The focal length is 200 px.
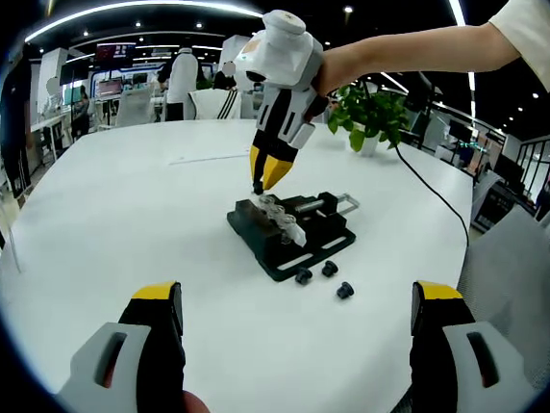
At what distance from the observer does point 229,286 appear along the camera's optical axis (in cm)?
20.6

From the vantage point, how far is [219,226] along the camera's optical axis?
291 millimetres

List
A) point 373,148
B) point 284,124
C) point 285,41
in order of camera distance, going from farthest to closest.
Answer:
point 373,148, point 284,124, point 285,41

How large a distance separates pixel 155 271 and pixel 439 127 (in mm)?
6084

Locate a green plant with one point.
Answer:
[362,122]

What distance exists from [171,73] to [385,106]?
6.800 feet

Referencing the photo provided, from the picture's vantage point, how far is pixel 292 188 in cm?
43.0

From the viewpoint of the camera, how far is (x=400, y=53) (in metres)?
0.151

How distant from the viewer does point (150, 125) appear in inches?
33.04

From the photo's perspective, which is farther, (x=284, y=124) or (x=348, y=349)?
(x=284, y=124)

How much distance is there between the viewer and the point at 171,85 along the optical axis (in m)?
1.665

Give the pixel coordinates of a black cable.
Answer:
(432,190)

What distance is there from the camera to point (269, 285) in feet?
0.705

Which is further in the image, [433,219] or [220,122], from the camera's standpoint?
[220,122]

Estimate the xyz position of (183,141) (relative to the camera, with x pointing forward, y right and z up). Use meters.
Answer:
(0.623, -0.318, 0.219)

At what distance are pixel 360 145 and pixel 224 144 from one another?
0.501 meters

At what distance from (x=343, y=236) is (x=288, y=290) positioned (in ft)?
0.446

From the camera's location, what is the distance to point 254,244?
244mm

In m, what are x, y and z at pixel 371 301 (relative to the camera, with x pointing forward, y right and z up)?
(0.201, 0.111, -0.114)
